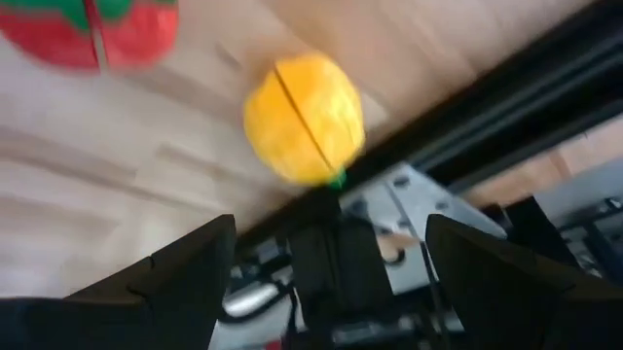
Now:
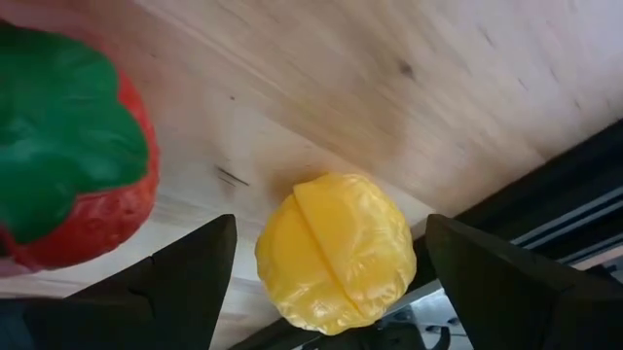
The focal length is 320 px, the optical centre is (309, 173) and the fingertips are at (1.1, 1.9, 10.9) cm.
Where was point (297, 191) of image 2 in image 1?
[277, 65]
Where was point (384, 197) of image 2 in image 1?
[343, 75]
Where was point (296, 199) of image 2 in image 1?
[276, 71]
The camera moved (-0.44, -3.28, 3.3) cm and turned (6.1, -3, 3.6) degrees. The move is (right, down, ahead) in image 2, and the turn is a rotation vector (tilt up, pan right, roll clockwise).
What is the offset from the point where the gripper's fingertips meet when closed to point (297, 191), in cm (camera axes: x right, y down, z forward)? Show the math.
Match in image 1: (277, 65)
Lens distortion: small
With the camera's turn undone = (277, 65) rotated by (-6.1, 3, -3.6) degrees = (289, 104)
Disparity in y = 104 - 191 = -87 px
Pixels from centre = 104 - 173 = -69 px
Depth = (focal length × move down - pixels from centre × move ahead) / disparity = (320 × (-3.28) - (-69) × 3.3) / (-87) = (-1049.6 - (-227.7)) / (-87) = -821.9 / (-87) = 9.4 cm
Right of the camera = (x - centre x) × depth / focal length = (297 - 309) × 9.4 / 320 = -0.4 cm
Down from the camera = (y - centre y) × depth / focal length = (191 - 173) × 9.4 / 320 = 0.5 cm
From the fingertips = (right, down, depth) - fingertips = (-0.4, 0.5, 9.4) - (1.1, 1.9, 10.9) = (-1.5, -1.4, -1.5) cm
Between the fingers? maybe
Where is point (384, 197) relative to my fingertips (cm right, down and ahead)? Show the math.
Match in image 1: (343, 75)
Lens distortion: small
With the camera's turn undone = (343, 75) rotated by (-6.1, 3, -3.6) degrees = (354, 108)
Disparity in y = 108 - 197 = -89 px
Pixels from centre = 108 - 173 = -65 px
Depth = (focal length × move down - pixels from centre × move ahead) / disparity = (320 × (-3.28) - (-65) × 3.3) / (-89) = (-1049.6 - (-214.5)) / (-89) = -835.1 / (-89) = 9.4 cm
Right of the camera = (x - centre x) × depth / focal length = (384 - 309) × 9.4 / 320 = 2.2 cm
Down from the camera = (y - centre y) × depth / focal length = (197 - 173) × 9.4 / 320 = 0.7 cm
From the fingertips = (right, down, depth) - fingertips = (2.2, 0.7, 9.4) - (1.1, 1.9, 10.9) = (1.1, -1.2, -1.5) cm
Between the fingers? maybe
